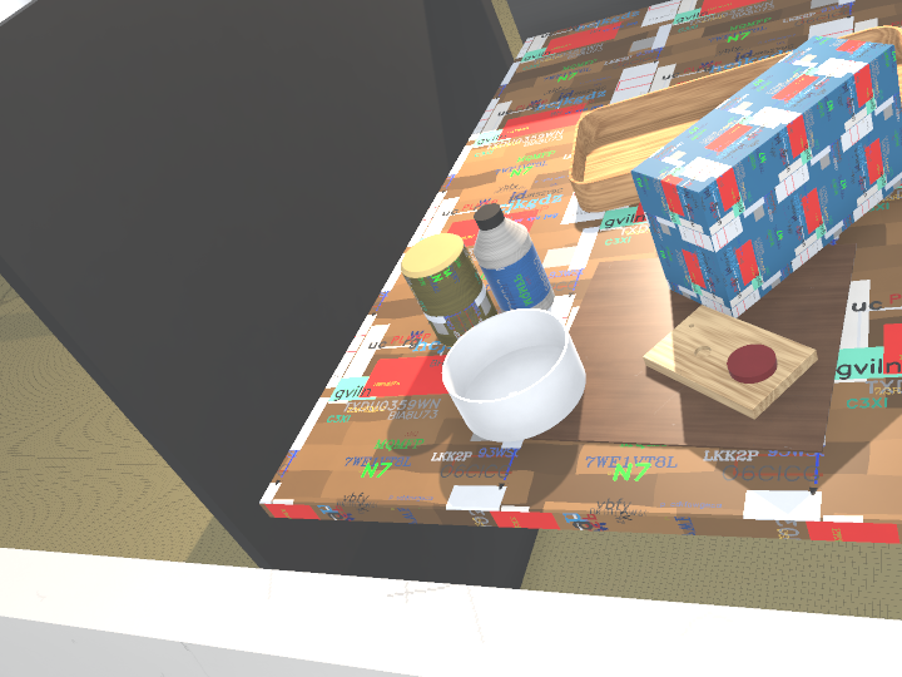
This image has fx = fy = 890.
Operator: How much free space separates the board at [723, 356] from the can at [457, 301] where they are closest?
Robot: Approx. 8 inches
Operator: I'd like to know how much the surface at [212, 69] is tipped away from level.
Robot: Approx. 90°
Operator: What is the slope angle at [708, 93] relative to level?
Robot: Approx. 90°
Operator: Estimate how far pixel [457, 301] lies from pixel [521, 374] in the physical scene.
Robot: Approx. 4 inches
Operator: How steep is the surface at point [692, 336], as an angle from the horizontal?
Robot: Approx. 0°
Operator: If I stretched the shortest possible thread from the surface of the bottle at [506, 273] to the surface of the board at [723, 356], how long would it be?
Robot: Approx. 6 inches
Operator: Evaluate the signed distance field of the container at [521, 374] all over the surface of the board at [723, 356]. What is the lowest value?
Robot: Approx. 2 inches
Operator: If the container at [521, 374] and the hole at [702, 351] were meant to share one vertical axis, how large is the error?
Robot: Approx. 7 inches
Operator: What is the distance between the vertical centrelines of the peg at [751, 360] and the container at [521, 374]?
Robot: Approx. 9 inches
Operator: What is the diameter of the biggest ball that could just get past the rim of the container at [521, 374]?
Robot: Approx. 5 inches
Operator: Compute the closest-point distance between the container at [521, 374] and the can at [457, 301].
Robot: Approx. 2 inches
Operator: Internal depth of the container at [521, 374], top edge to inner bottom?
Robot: Approx. 2 inches
